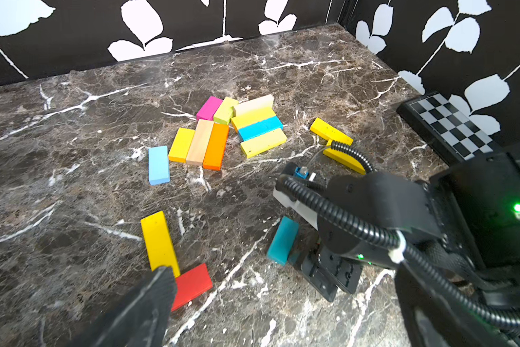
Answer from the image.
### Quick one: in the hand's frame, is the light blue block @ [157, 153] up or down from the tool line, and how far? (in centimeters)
Go 10.0 cm down.

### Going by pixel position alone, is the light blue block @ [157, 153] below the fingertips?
No.

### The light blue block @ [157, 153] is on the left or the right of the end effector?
I'm going with left.

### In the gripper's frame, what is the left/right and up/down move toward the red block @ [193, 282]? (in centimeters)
You'd move 11.2 cm left and 19.0 cm down.

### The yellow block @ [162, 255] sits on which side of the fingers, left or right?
Left, I think.

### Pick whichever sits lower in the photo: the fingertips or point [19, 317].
In the photo, point [19, 317] appears lower than the fingertips.

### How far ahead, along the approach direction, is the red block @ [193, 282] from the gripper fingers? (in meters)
I'd say 0.122 m.

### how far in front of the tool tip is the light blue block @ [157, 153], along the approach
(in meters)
0.276 m.

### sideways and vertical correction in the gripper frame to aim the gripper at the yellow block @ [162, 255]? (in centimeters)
Go 15.8 cm left and 17.1 cm down.

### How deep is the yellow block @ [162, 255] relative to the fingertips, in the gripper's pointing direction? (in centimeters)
Close to 14.5 cm.

